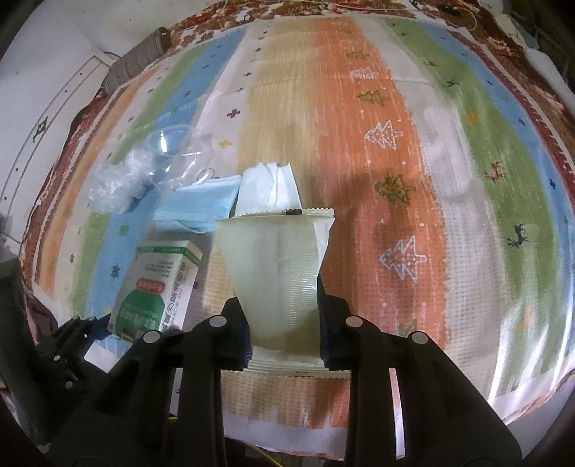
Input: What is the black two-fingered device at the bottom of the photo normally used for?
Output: It is used for gripping and picking up objects.
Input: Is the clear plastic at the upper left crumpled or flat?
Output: Crumpled
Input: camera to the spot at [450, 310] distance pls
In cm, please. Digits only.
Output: 13.3
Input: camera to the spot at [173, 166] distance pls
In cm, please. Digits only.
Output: 26.0
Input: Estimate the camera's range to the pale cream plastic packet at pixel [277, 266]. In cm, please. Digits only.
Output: 9.2
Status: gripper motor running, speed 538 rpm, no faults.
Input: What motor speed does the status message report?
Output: The reported motor speed is 538 rpm.
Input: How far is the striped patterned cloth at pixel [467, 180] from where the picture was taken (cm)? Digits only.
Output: 16.7
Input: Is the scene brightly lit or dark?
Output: Brightly lit
